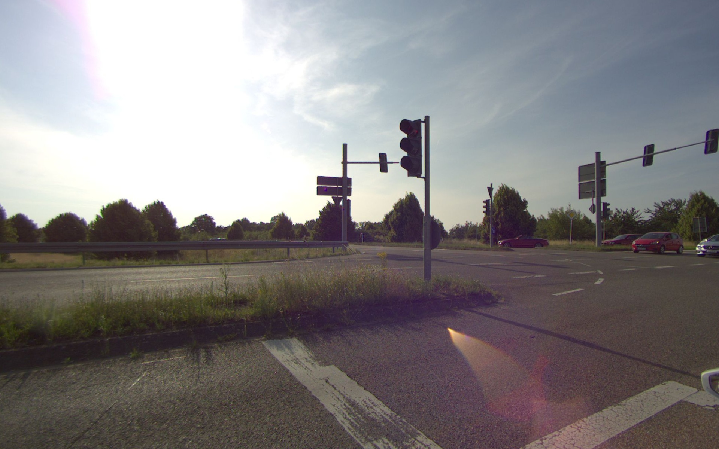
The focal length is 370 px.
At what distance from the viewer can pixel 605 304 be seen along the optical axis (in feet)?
23.3

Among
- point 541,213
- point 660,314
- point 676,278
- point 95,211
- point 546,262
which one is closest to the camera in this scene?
point 660,314

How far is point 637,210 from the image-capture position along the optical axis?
69672mm

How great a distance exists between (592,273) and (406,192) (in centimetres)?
4628

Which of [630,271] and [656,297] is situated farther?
[630,271]

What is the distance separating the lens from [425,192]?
7882mm

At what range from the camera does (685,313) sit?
658 cm

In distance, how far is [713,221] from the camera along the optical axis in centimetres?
5118

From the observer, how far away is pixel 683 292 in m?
8.75

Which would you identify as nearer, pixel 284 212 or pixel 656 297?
pixel 656 297

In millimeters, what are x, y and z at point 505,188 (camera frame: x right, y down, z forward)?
(18537, -4864, 47696)

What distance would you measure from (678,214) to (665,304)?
63.9 m

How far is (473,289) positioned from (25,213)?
333ft

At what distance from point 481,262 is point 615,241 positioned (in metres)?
21.7

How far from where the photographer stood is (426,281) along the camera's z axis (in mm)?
7255

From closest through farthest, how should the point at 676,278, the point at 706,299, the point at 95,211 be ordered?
the point at 706,299 → the point at 676,278 → the point at 95,211

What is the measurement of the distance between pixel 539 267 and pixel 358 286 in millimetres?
9403

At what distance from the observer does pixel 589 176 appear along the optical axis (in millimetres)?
29446

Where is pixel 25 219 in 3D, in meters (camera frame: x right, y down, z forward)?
(-69.81, -1.54, 76.40)

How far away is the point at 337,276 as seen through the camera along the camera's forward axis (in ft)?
22.6

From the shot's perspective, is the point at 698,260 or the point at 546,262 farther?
the point at 698,260

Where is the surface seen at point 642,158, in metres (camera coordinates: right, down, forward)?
(19.54, -4.62, 25.74)

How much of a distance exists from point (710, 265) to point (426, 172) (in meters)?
15.3
